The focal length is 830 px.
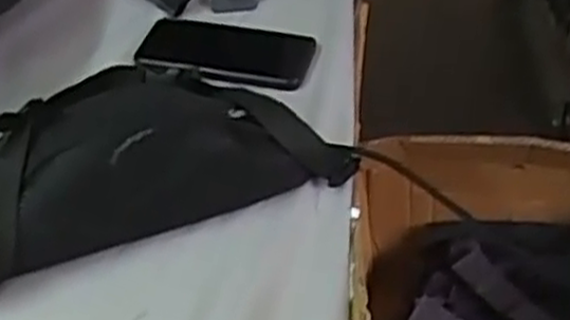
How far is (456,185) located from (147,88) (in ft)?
1.53

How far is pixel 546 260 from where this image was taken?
3.551ft

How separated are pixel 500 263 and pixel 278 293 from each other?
1.871 ft

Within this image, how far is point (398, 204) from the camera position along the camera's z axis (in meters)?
1.07

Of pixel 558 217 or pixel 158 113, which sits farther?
pixel 558 217

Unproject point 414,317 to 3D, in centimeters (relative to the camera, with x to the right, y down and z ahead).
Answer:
(15.4, 18.8, 98.2)

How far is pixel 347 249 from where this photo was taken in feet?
2.02

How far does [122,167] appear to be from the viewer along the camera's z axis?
621mm

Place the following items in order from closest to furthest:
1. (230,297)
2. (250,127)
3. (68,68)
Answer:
(230,297) → (250,127) → (68,68)

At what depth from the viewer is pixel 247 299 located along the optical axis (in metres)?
0.57

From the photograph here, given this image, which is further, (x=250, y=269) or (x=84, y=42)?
(x=84, y=42)

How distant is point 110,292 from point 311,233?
0.16m

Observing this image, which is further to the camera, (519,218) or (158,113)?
(519,218)

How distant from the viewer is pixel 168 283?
0.57 meters

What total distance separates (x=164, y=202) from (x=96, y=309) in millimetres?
102

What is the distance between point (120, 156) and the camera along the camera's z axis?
0.63 m

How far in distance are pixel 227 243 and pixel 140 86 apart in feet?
0.54

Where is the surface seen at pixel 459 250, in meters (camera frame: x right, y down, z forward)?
(0.228, 0.119, 1.078)

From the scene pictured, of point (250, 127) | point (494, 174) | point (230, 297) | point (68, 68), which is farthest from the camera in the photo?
point (494, 174)

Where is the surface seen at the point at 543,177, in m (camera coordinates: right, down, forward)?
(0.316, 0.022, 1.013)

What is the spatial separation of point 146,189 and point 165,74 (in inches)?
5.86

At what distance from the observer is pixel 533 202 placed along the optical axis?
1060 millimetres

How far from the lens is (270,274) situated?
59.1 centimetres
